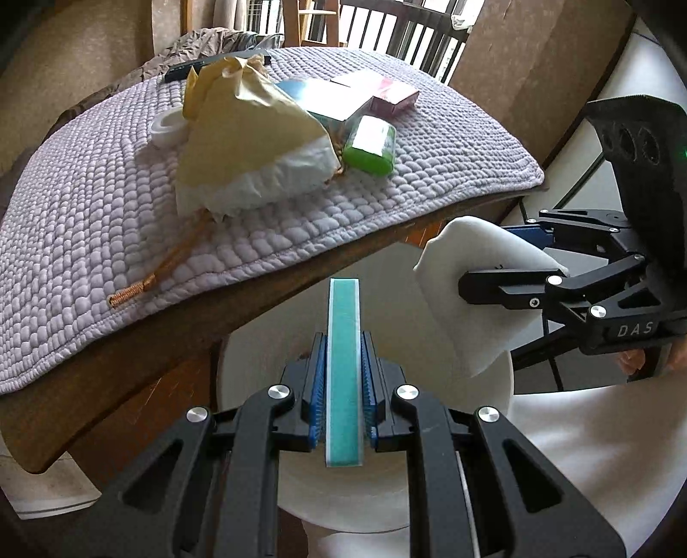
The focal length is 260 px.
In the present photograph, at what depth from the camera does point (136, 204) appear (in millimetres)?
127

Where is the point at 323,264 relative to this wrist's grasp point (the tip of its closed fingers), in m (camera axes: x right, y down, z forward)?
(-0.008, -0.043, 0.003)

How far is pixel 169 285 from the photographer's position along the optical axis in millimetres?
109

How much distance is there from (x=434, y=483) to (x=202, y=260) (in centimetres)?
12.8

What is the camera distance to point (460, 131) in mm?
240

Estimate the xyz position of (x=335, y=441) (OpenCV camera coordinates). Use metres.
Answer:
(-0.002, 0.056, 0.081)

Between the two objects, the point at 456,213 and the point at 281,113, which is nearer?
the point at 281,113

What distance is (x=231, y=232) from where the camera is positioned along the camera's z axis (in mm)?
128

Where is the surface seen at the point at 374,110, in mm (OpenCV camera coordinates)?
(32, -161, 211)

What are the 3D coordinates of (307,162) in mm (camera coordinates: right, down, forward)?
(-18, -65, 135)

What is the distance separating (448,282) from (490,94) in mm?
1169

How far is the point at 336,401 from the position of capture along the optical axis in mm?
90

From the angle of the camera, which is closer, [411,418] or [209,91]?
[411,418]

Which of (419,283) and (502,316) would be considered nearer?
(502,316)

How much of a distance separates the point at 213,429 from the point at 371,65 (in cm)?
46.8

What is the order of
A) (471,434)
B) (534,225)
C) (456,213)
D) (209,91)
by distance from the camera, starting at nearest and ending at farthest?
(471,434), (209,91), (534,225), (456,213)

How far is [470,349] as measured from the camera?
0.393ft

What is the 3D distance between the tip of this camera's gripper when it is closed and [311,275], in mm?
40

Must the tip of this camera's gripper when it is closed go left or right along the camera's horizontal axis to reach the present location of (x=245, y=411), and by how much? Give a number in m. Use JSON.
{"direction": "left", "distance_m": 0.027}

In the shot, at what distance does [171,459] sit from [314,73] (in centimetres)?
37.3

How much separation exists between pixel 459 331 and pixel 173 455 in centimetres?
13.1

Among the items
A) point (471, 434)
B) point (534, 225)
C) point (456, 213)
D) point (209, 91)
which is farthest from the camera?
point (456, 213)

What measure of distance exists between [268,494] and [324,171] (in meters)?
0.15

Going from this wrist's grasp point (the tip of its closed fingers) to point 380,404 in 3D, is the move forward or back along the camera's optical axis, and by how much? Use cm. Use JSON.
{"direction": "back", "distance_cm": 5.6}

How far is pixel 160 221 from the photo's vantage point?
12.4cm

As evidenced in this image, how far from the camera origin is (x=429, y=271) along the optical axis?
0.430 feet

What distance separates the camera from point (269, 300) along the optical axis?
4.81 inches
